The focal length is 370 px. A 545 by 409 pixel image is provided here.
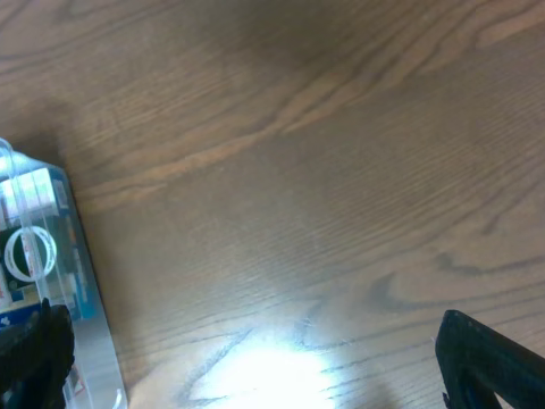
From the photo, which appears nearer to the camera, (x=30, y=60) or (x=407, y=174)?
(x=407, y=174)

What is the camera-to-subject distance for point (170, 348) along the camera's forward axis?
0.401 metres

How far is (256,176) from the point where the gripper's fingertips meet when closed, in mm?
317

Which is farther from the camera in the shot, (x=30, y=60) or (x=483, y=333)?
(x=30, y=60)

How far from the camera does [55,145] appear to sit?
16.79 inches

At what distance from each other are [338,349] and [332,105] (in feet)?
0.848

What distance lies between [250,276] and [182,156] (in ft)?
0.507

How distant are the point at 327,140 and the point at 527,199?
0.682ft

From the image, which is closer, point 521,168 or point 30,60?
point 521,168

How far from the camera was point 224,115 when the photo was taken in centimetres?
41.1

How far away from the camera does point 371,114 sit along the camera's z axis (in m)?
0.398

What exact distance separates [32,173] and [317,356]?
35.8cm

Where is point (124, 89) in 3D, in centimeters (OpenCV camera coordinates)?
(-17.4, -13.6, 42.3)

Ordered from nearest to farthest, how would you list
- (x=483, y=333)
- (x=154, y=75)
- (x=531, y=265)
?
(x=483, y=333) < (x=531, y=265) < (x=154, y=75)

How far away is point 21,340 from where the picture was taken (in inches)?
2.92

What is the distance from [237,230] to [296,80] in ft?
0.582

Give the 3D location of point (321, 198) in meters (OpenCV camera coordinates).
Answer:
(0.052, -0.007, 0.397)

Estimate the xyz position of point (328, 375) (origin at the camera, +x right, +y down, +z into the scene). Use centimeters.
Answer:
(5.8, 17.8, 38.6)

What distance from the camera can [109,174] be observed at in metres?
0.419

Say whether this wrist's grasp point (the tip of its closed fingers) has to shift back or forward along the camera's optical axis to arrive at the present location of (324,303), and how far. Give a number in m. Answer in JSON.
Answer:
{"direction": "forward", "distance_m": 0.295}

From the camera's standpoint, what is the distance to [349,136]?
399mm

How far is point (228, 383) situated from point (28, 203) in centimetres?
28.3

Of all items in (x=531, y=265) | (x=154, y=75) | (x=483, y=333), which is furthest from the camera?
(x=154, y=75)

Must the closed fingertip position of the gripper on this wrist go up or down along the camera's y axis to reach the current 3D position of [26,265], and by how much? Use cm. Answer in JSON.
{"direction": "down", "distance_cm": 2.7}

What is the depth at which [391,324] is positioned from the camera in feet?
1.258

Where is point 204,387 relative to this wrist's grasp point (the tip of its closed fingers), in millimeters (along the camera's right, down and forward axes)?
(-68, 164, 301)

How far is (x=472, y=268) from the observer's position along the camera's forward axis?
0.380 m
